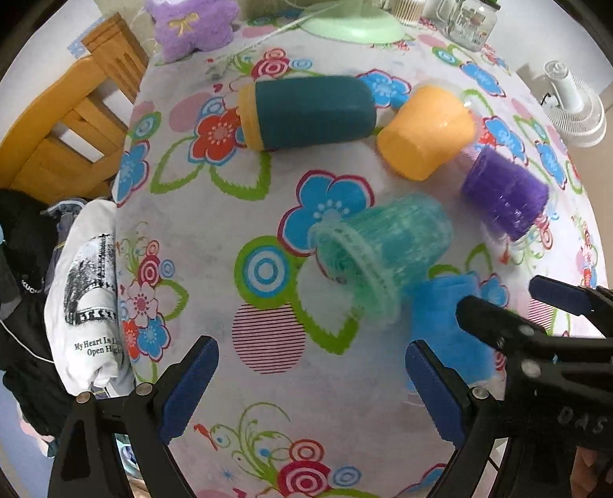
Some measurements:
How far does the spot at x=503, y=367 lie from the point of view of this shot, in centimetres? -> About 16.2 cm from the camera.
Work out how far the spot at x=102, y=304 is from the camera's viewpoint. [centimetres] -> Roughly 28.2 cm from the viewpoint.
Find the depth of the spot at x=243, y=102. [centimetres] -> Estimated at 16.4 cm.
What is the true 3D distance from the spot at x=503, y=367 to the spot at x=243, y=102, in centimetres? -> Just about 33.6 cm.
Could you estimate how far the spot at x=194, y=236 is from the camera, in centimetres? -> 19.9 cm.
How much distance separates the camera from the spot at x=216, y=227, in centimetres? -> Around 20.0 cm.
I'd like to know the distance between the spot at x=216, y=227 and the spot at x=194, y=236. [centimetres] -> My estimate is 2.3 cm.
